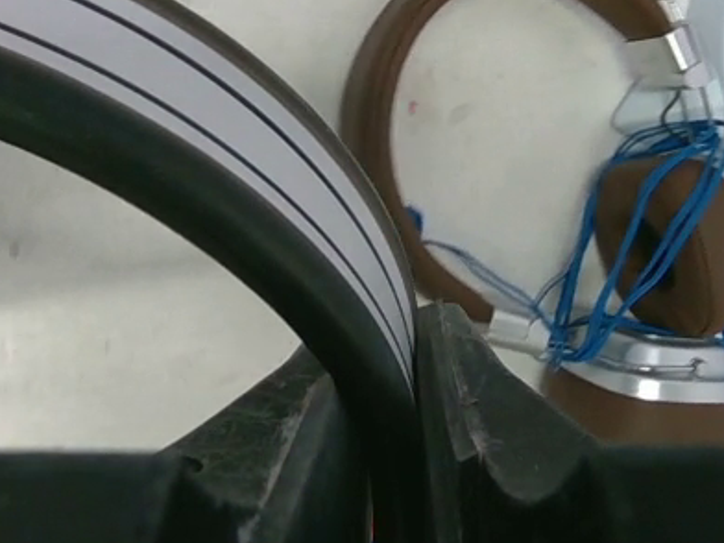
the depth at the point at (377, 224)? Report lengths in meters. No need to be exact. The point at (377, 224) has a depth from the camera of 0.11m.
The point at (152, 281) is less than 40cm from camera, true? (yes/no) Yes
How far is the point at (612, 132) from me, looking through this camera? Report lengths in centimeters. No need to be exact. From the lens, the point at (612, 132) is about 35cm away.
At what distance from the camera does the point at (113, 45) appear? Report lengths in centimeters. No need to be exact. The range from the camera to the point at (113, 45) is 9cm.
